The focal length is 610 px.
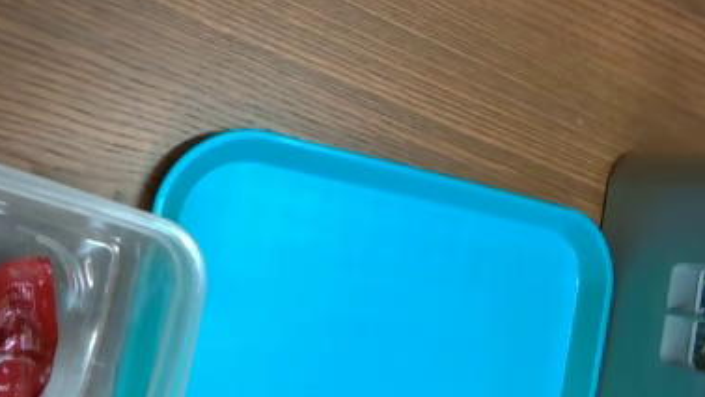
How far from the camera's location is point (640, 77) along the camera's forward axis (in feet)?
1.461

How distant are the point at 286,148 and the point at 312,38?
0.210ft

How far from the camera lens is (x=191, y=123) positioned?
0.960 ft

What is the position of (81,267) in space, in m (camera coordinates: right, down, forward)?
(-0.120, 0.030, 0.260)

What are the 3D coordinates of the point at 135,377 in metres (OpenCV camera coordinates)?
(-0.098, 0.080, 0.263)

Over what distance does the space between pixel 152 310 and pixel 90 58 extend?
11.7 centimetres

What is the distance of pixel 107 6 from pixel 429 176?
0.186m

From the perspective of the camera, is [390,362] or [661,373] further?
[661,373]

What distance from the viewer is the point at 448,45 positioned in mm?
366

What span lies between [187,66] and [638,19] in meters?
0.327

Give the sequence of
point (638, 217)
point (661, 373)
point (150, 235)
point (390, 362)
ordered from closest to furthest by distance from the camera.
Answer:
point (150, 235) < point (390, 362) < point (661, 373) < point (638, 217)

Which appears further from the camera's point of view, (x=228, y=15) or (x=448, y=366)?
(x=448, y=366)

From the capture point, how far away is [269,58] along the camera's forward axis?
1.025ft

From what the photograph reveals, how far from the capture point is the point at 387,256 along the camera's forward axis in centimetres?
34.2

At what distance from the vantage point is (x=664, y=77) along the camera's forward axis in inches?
18.04

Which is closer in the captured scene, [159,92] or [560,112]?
[159,92]

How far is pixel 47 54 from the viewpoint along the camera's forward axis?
263mm

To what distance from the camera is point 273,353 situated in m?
0.309

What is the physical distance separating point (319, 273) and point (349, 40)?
5.02 inches

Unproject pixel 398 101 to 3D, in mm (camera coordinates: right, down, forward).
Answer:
(25, -55, 349)

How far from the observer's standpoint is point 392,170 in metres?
0.332

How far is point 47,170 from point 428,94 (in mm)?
209

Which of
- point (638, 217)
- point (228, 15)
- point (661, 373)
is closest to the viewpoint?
point (228, 15)
